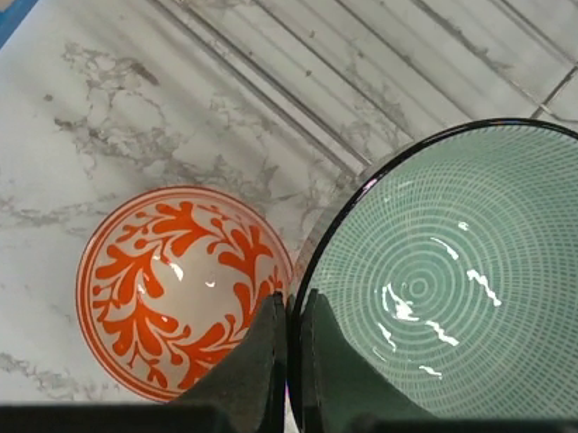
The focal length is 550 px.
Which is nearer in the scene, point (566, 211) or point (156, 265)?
point (566, 211)

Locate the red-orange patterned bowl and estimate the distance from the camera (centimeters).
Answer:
(182, 291), 32.8 centimeters

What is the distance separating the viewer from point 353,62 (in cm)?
33.3

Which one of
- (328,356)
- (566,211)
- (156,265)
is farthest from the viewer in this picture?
(156,265)

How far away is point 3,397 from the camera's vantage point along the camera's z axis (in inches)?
13.78

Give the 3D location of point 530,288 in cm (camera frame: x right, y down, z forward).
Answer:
(8.1, 2.4, 18.2)

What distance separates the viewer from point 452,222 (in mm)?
182

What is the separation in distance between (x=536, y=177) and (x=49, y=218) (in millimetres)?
287

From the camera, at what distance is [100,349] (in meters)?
0.289

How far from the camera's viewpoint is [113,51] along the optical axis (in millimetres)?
337

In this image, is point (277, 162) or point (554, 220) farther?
point (277, 162)

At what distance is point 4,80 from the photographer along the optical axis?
34.1 cm

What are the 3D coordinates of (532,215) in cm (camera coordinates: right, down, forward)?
(7.7, 0.0, 17.2)

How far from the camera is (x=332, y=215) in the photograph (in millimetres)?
128

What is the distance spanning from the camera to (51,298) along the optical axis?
0.346 meters

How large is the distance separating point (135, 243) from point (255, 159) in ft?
0.283

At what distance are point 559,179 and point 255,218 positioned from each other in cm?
15.7

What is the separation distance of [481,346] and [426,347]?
0.019m
